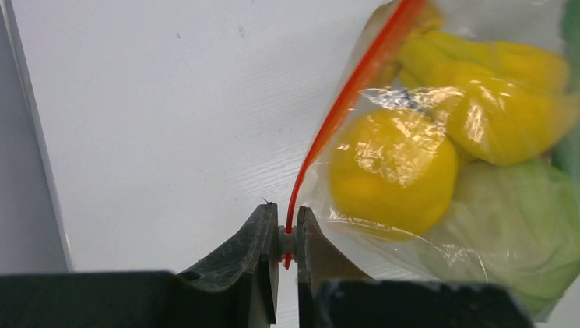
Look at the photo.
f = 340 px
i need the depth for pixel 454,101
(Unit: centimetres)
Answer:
17.4 centimetres or so.
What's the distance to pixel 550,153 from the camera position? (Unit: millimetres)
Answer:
Pixel 550,153 sits about 182 millimetres away.
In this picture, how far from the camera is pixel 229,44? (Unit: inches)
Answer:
14.4 inches from the camera.
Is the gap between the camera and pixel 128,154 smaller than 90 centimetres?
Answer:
yes
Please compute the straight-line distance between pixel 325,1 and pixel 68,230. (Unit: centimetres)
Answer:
About 37.8 centimetres apart.
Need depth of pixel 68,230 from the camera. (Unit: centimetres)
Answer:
It's about 38.6 centimetres away.
